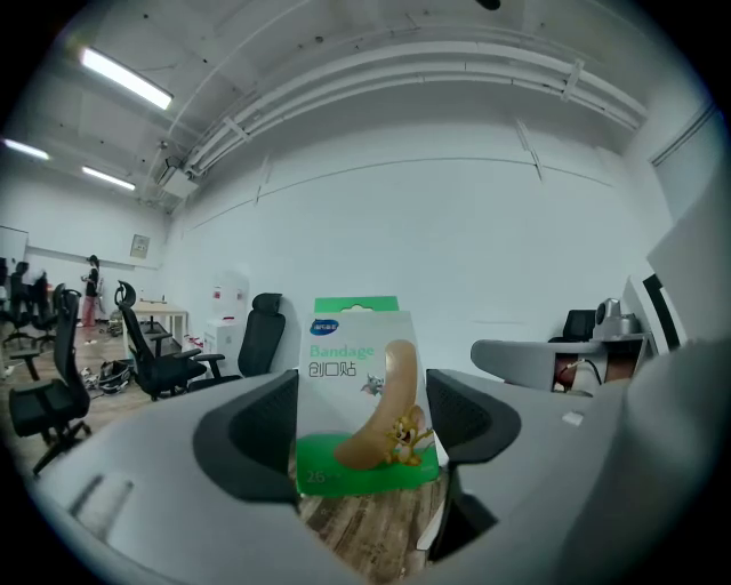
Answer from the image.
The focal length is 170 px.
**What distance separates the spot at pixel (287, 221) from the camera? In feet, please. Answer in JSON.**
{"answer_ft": 5}

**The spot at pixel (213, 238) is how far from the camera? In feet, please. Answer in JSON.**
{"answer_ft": 6}

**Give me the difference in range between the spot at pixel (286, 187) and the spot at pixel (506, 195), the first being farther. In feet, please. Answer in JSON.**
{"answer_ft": 2}

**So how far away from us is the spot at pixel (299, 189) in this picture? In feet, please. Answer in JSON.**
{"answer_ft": 5}

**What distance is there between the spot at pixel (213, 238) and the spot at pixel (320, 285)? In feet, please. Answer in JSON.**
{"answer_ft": 7}

